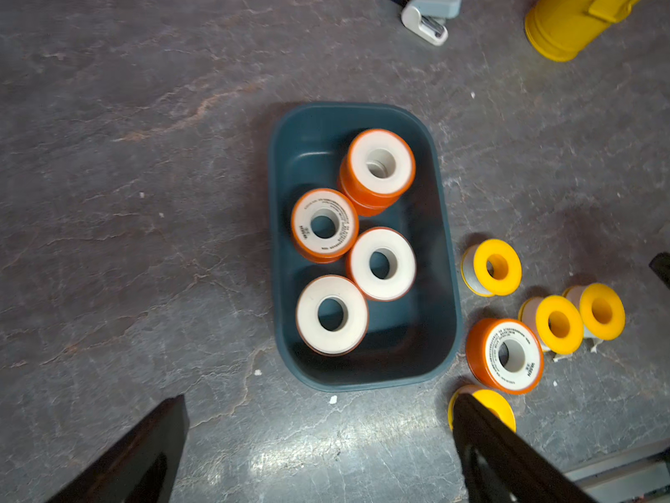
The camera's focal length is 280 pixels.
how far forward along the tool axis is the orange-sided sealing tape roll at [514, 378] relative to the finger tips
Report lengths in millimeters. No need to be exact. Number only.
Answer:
140
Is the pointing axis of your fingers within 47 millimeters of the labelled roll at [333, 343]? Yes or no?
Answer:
no
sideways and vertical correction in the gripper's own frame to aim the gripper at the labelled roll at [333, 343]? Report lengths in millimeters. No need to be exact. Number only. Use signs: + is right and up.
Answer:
(15, -105)
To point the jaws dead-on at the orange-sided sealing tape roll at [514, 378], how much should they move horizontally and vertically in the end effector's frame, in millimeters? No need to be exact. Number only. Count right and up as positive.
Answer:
(202, -152)
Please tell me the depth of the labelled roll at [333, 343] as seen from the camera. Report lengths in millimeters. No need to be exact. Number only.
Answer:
265
